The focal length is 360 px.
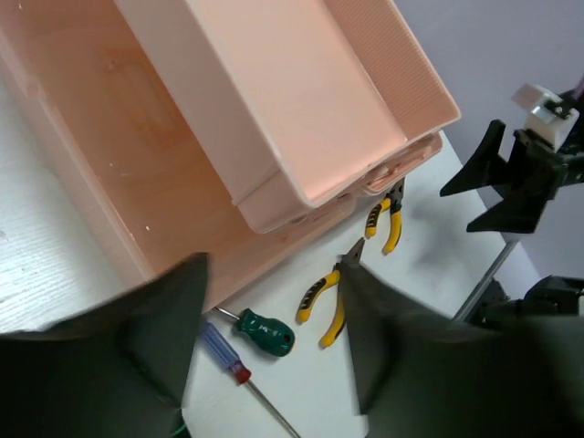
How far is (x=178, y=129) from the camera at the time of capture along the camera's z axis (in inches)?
15.30

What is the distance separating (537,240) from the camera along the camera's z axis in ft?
2.532

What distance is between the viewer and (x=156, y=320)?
89mm

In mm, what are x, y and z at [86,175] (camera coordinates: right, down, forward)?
(-124, -29, 222)

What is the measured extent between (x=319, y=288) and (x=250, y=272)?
0.548ft

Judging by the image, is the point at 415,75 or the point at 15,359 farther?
the point at 415,75

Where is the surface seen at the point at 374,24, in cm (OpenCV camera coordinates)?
(6.3, -13.9, 25.0)

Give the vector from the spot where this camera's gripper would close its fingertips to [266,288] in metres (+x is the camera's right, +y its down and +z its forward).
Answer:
(-0.014, 0.055, 0.238)

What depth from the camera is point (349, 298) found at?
0.378ft

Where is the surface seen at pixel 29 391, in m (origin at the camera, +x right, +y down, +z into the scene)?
(-0.037, 0.024, 0.051)

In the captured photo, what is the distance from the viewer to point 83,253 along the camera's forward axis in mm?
297

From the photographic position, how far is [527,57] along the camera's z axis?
671 mm

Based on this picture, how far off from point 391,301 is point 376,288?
1.1 centimetres

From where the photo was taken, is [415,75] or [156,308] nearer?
[156,308]

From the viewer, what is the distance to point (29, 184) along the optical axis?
291mm

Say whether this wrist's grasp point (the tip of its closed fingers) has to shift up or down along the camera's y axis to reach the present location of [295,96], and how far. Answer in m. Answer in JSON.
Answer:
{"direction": "up", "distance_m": 0.092}

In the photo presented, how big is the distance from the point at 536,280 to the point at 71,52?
3.035ft

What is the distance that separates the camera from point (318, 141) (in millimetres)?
213

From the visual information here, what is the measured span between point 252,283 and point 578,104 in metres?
0.440

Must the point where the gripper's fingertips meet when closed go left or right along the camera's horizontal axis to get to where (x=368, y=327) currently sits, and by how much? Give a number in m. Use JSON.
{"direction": "right", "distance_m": 0.026}

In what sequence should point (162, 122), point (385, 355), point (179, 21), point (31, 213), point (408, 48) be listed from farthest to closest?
point (162, 122) > point (31, 213) > point (408, 48) > point (179, 21) > point (385, 355)

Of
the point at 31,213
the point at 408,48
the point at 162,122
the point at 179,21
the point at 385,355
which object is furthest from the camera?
the point at 162,122

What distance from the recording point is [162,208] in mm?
350

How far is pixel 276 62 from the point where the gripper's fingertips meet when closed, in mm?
129

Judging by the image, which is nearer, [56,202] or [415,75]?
[415,75]

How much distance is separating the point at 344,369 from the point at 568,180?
1.182ft

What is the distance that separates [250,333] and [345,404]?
15.2 centimetres
